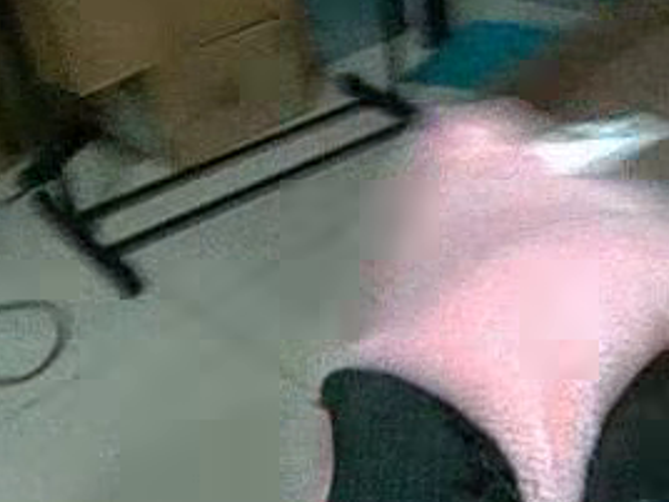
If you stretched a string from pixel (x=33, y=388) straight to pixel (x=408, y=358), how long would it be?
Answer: 140.6 centimetres
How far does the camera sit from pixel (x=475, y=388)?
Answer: 7.1 centimetres
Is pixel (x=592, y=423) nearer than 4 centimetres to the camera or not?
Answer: no
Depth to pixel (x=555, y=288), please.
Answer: 7.9 centimetres
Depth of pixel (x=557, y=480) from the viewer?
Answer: 6.6 centimetres
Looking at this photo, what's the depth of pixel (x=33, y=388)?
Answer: 140.8 centimetres
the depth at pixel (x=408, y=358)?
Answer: 7.4 centimetres
